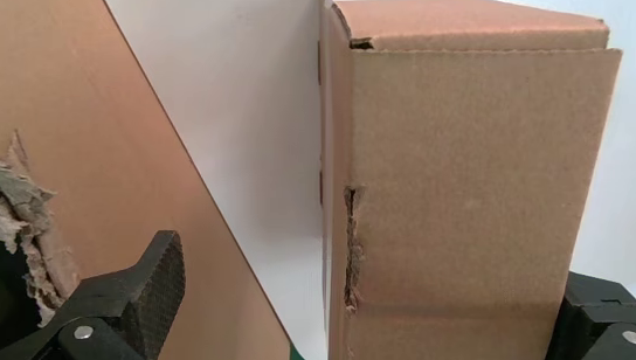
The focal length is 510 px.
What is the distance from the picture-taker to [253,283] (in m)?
0.38

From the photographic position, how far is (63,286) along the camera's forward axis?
163mm

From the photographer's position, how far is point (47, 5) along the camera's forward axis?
0.748 ft

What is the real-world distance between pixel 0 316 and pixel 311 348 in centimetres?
29.5

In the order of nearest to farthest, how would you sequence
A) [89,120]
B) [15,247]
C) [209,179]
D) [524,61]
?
[524,61], [15,247], [89,120], [209,179]

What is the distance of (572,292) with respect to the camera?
123mm

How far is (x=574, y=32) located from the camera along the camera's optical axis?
9.4 cm

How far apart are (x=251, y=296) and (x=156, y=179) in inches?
5.07

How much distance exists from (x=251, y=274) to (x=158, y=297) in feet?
0.84

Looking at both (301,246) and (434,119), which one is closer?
(434,119)

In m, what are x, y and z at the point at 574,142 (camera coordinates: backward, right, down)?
(-0.103, 0.051, -0.007)

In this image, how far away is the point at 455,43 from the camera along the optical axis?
9.4 centimetres

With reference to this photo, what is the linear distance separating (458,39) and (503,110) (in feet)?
0.06

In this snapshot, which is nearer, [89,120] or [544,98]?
[544,98]

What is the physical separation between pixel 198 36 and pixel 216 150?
0.07 m

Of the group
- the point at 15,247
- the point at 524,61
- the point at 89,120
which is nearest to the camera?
the point at 524,61

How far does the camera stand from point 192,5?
11.38 inches

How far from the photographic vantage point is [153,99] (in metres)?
0.31

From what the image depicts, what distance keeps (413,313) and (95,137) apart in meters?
0.17

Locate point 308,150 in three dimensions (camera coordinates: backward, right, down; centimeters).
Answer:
(-33.8, -0.7, -1.9)

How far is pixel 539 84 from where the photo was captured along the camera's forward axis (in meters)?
0.10

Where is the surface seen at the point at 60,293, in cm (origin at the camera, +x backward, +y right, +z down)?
(-16.4, -8.5, 3.8)

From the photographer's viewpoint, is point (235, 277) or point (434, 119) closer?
point (434, 119)
